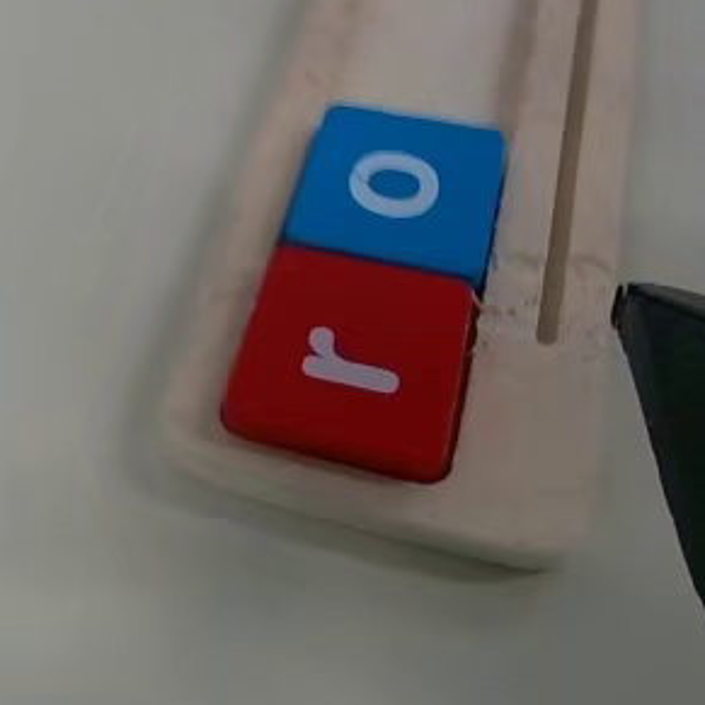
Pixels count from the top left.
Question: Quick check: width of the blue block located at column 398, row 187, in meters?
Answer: 0.031 meters

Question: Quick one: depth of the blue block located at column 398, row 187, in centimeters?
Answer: 15.1 centimeters

